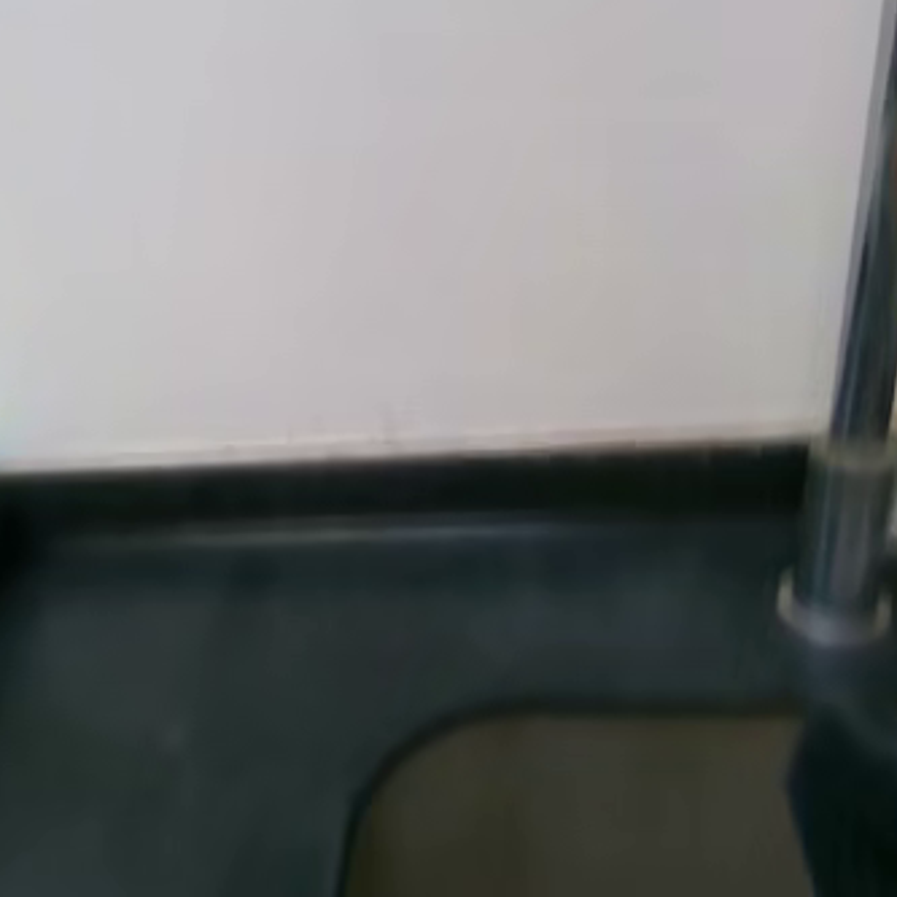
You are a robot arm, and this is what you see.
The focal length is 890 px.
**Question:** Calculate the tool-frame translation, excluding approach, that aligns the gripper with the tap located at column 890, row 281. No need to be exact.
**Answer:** Go 19 centimetres right and 4 centimetres down.

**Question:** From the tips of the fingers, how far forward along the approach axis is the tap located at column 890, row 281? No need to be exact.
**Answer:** Around 25 centimetres to go.

